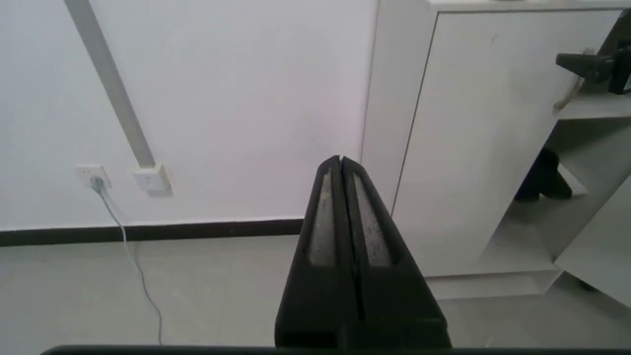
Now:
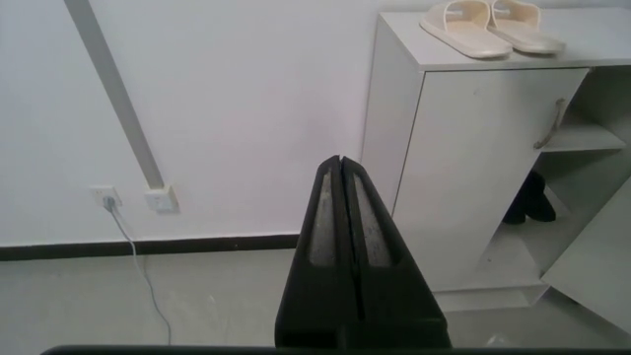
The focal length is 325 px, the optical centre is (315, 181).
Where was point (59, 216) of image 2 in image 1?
[45, 199]
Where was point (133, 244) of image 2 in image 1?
[124, 229]
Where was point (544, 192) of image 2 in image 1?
[558, 169]
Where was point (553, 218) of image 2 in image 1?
[569, 196]
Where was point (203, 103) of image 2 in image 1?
[195, 72]
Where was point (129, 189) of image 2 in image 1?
[118, 169]
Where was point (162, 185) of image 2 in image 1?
[152, 164]
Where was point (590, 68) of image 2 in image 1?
[623, 10]
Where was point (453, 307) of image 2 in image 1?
[460, 294]
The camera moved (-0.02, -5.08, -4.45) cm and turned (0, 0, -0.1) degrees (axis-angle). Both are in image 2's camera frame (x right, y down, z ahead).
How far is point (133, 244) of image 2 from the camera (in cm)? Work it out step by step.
Match in image 1: (124, 229)
Lens distortion: small
Without the rotation = (124, 229) rotated by (0, 0, 0.1) degrees = (124, 229)
Shift in y = 229 - 244 = -15 px
Pixels from centre = 229 - 181 = 48 px
Depth = (focal length * move down - pixels from centre * move ahead) / shift = (325 * (-5.08) - 48 * (-4.45)) / (-15) = (-1651 - (-213.6)) / (-15) = -1437.4 / (-15) = 95.8 cm
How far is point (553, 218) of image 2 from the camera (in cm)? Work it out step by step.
Match in image 1: (569, 196)
Lens distortion: small
Without the rotation = (569, 196) rotated by (0, 0, 0.1) degrees = (569, 196)
Shift in y = 196 - 218 = -22 px
Pixels from centre = 196 - 181 = 15 px
Depth = (focal length * move down - pixels from centre * move ahead) / shift = (325 * (-5.08) - 15 * (-4.45)) / (-22) = (-1651 - (-66.75)) / (-22) = -1584.25 / (-22) = 72.0 cm
